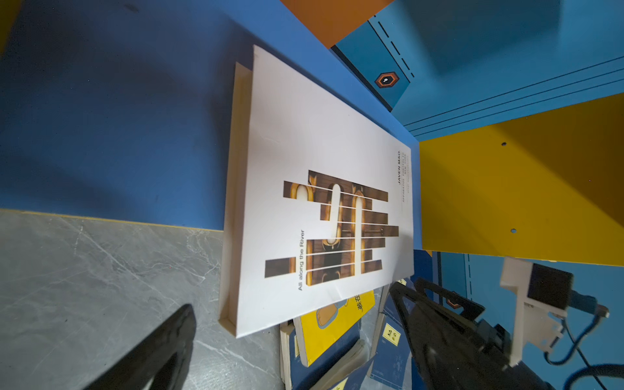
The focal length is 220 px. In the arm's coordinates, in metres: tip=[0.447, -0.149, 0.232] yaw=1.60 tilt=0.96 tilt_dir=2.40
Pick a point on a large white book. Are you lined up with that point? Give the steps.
Large white book: pixel (321, 152)
Spot straight below the gripper: (240, 293)
Error right in the image ≈ 0.068 m
Error up in the image ≈ 0.097 m
Image right, in the arm's axes = (cos(yaw), sin(yaw)) = (cos(1.60), sin(1.60)) = (-0.029, 1.000)
Image up, in the arm's axes = (-sin(yaw), cos(yaw)) = (-1.000, -0.029)
Move = error right × image right + error up × image up = 0.068 × (-0.029, 1.000) + 0.097 × (-1.000, -0.029) = (-0.099, 0.065) m
Target = tip + move = (0.447, -0.149) + (-0.099, 0.065) = (0.348, -0.084) m
Length of the move = √((-0.099)² + 0.065²) = 0.118 m
Lined up (within 0.02 m)? 0.118 ≥ 0.02, so no
